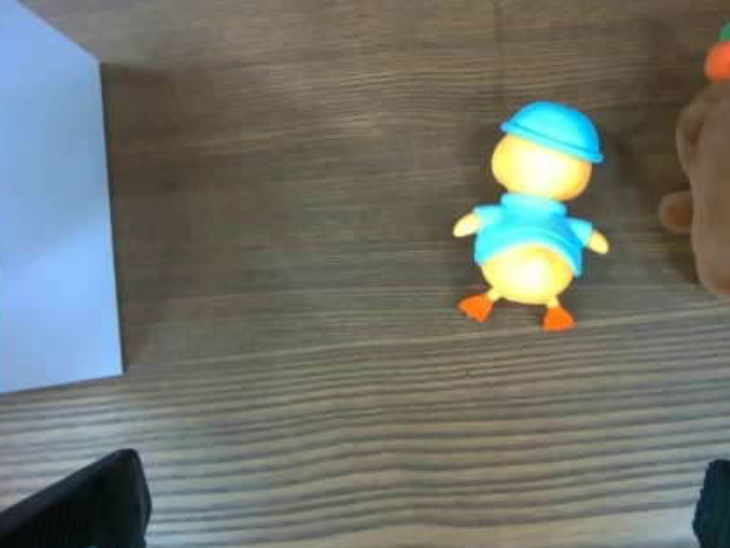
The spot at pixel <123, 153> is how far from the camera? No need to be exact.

~14 in

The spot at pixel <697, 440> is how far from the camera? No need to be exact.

~11 in

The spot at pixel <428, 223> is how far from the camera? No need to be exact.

~13 in

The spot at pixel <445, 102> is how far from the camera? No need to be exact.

~13 in

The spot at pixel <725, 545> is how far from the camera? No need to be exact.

~3 in

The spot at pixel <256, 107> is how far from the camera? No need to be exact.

~14 in

